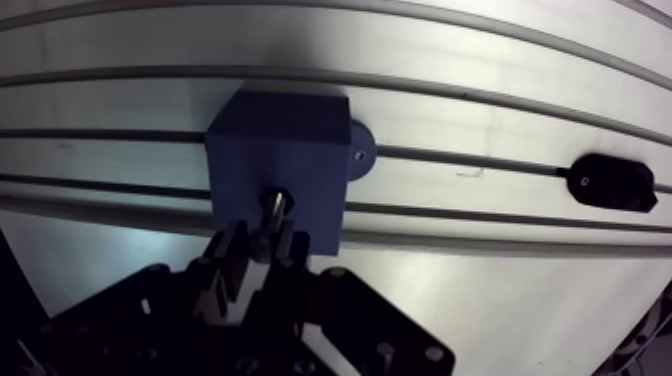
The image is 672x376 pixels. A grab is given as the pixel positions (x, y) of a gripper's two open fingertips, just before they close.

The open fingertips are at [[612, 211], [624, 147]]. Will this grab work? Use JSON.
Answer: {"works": true}

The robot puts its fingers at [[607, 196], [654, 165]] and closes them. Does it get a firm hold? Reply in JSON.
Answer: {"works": false, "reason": "finger_hits_object"}

